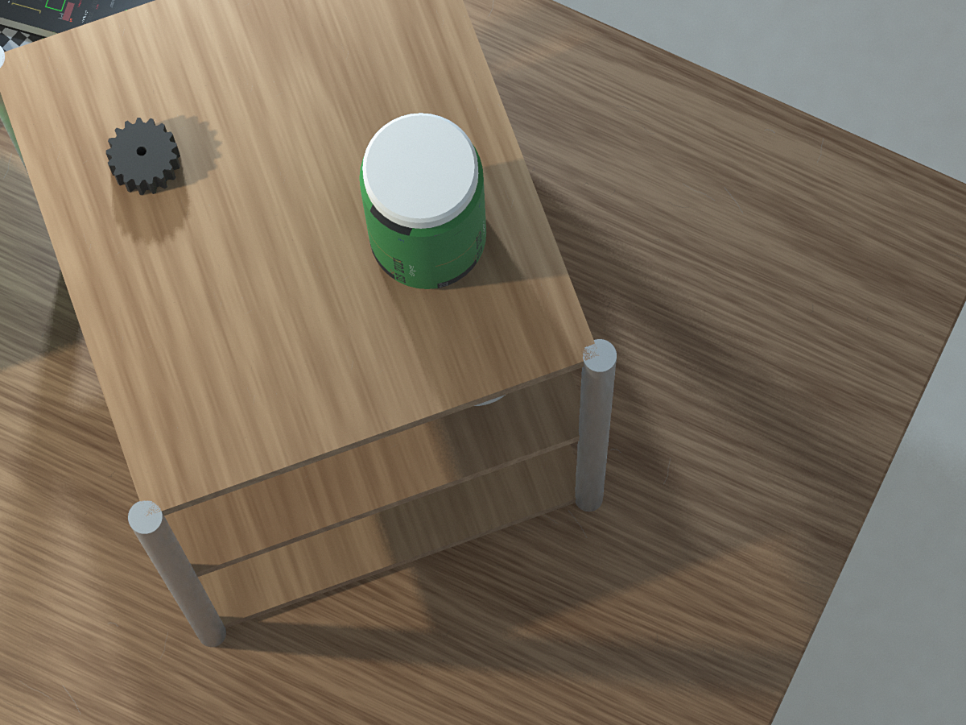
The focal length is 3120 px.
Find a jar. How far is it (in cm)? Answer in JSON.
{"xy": [423, 200], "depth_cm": 180.1}
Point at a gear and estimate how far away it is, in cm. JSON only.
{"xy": [143, 156], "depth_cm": 193.1}
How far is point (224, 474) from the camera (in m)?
1.90
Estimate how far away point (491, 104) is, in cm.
195.7
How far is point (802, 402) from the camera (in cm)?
232.1
